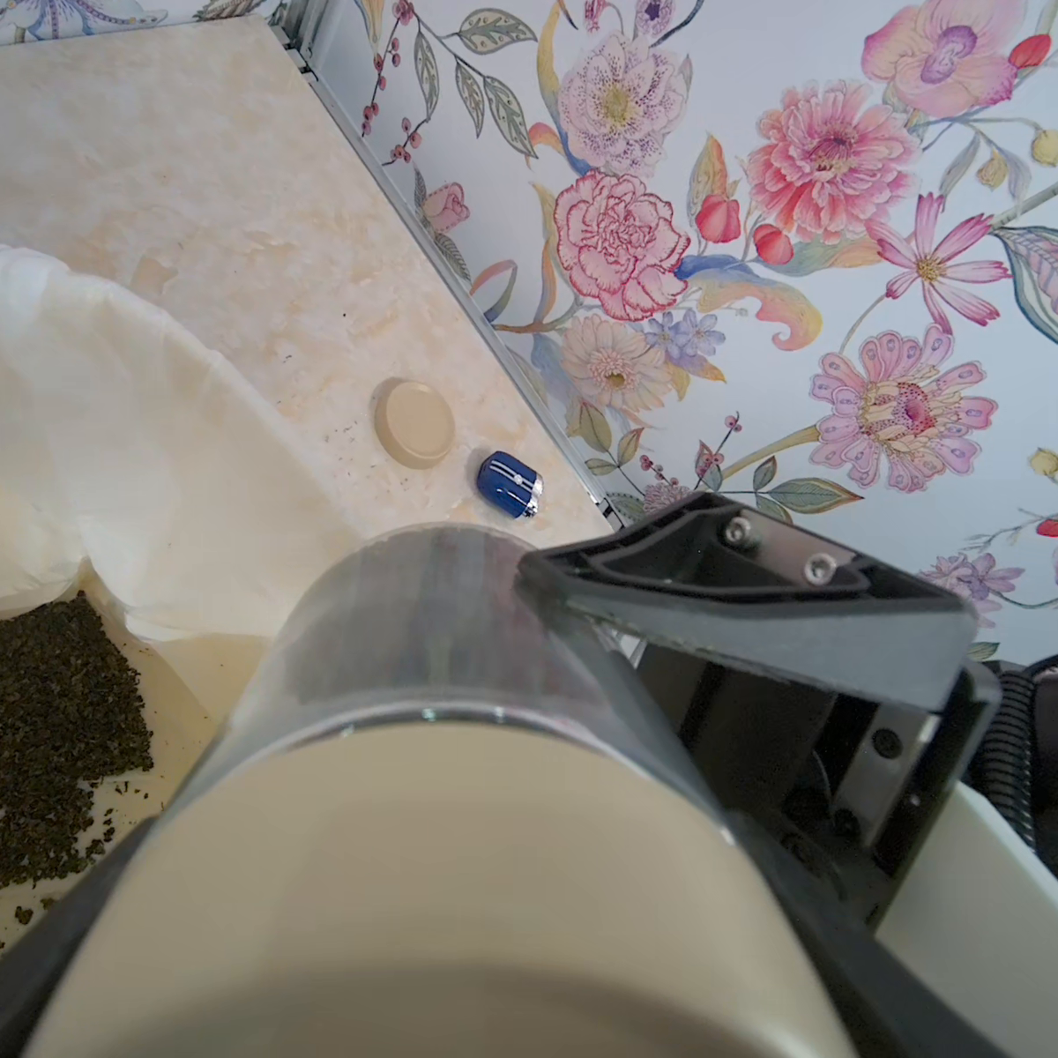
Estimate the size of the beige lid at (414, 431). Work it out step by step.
Real span ≈ 8.5 cm
Opposite edges: (414, 382), (414, 467)
Apparent span = 467 - 382 = 85 px
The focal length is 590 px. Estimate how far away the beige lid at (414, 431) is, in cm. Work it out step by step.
Depth = focal length * real span / apparent span = 590 * 8.5 / 85 = 59.0 cm
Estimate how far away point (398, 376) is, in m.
0.616
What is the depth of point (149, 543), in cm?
25.2
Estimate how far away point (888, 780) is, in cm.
12.5
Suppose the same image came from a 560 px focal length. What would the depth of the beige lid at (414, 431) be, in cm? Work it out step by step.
Depth = focal length * real span / apparent span = 560 * 8.5 / 85 = 56.0 cm
